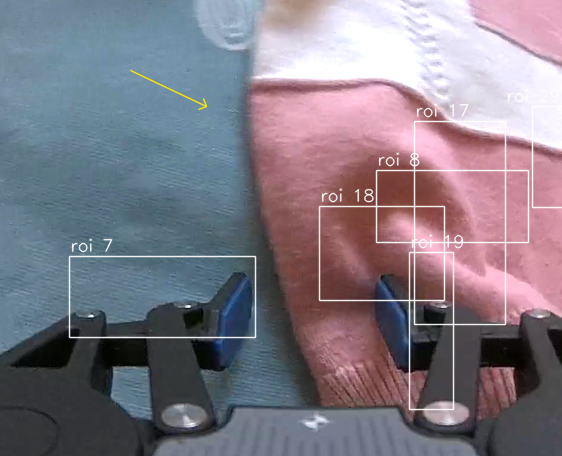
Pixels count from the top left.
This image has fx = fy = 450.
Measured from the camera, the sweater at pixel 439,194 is 167 millimetres away.
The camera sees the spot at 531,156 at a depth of 225 millimetres.
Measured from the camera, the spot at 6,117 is 148 millimetres away.
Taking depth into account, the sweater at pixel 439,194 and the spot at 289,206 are 60 millimetres apart.
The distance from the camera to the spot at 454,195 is 168 millimetres.
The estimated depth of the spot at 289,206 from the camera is 161 millimetres.
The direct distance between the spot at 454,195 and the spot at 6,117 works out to 183 millimetres.
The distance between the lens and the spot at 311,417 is 64 millimetres.
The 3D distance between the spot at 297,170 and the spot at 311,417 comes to 113 millimetres.
